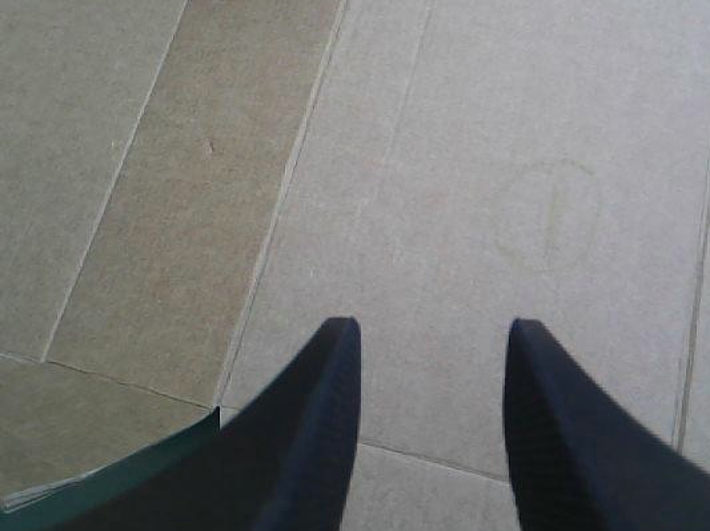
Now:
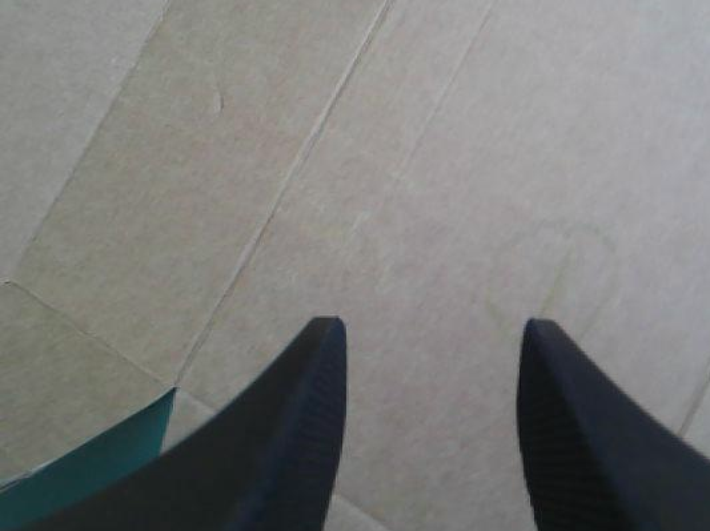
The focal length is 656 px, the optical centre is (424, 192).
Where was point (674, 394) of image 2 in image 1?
hidden
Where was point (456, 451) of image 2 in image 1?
out of view
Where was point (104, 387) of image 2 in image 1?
hidden
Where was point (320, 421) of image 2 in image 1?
on the gripper
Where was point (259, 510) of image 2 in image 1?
on the gripper
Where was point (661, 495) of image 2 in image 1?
on the gripper
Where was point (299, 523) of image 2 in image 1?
on the gripper
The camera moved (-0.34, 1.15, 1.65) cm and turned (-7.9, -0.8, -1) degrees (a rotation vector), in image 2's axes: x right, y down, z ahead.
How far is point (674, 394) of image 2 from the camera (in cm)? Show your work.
In image 1: hidden, so can't triangulate
Depth by eye ≈ 24.8 cm
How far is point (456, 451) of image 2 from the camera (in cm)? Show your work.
In image 1: out of view, so can't triangulate
Depth by eye ≈ 25.4 cm
